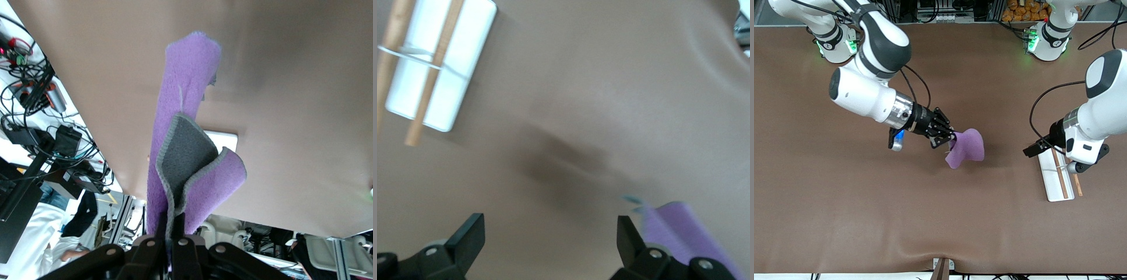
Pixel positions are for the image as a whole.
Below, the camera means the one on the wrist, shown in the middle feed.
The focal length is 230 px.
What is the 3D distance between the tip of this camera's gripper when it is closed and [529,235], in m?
0.40

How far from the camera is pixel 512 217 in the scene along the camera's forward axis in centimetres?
50.0

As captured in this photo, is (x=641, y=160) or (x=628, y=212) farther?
(x=628, y=212)

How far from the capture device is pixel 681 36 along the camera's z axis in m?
0.43

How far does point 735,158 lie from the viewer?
541 mm

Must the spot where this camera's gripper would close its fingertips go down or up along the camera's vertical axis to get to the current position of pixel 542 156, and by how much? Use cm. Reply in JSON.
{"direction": "up", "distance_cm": 3.3}

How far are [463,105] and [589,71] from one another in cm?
24.2

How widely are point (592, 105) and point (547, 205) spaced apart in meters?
0.24

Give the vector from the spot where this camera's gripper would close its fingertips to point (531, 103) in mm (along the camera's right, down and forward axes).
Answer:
(-53, -136, 263)

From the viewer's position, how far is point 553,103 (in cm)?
43.4

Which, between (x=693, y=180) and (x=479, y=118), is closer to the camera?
(x=479, y=118)

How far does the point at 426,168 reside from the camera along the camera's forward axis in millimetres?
435

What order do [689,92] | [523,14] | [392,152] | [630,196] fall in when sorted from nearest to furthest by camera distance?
[523,14] < [392,152] < [689,92] < [630,196]

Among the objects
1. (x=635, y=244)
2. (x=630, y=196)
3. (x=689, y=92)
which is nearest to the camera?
(x=635, y=244)

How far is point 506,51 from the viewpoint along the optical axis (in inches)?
15.41

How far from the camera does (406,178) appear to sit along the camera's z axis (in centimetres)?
43.5

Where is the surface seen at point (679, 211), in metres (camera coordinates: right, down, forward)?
(0.174, 0.105, 0.342)

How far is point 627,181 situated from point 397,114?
0.47 metres

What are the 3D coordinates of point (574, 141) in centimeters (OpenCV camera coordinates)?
(2.0, -0.2, 46.6)

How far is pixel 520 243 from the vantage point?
1.721 feet

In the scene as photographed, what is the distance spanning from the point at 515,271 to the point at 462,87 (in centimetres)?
44.3

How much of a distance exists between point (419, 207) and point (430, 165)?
98mm

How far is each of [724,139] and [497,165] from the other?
0.51 meters

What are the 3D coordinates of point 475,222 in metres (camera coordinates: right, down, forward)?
(-0.055, 0.049, 0.138)

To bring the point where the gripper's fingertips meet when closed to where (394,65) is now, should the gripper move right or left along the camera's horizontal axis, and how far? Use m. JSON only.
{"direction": "left", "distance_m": 0.195}

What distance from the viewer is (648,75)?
44.5 centimetres

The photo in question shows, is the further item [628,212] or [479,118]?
[628,212]
